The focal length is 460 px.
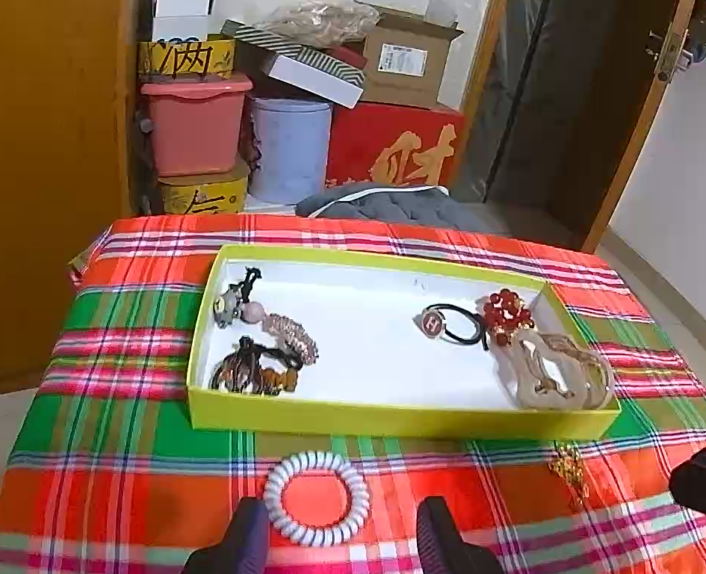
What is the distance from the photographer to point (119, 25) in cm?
50.9

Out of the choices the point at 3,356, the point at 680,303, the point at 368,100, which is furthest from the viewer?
the point at 680,303

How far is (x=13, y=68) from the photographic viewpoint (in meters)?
0.458

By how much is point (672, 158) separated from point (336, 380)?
200.2 centimetres

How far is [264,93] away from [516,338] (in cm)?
85.3

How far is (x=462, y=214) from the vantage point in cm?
105.3

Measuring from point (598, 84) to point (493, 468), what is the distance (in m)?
2.085

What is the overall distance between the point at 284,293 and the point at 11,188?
54.2 centimetres

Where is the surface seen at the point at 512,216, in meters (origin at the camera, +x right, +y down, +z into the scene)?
(0.709, -0.341, 1.984)

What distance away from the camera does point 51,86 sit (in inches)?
19.94

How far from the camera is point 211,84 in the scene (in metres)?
0.836

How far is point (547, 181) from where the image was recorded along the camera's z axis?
205.8 centimetres

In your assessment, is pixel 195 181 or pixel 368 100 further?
pixel 368 100

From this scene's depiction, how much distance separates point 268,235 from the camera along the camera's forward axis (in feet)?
1.396

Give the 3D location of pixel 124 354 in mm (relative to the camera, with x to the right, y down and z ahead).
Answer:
(-152, 39, 277)

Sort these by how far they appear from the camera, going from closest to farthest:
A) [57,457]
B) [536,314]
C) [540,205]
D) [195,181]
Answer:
[57,457], [536,314], [195,181], [540,205]

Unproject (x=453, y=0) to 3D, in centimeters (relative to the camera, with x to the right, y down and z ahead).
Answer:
(27.6, -83.0, 109.8)

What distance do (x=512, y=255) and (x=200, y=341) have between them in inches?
13.88

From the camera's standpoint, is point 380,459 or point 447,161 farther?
point 447,161

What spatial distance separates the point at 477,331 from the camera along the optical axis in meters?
0.354

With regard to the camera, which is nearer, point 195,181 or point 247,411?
point 247,411

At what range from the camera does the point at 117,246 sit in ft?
1.256

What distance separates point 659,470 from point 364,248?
0.319 meters
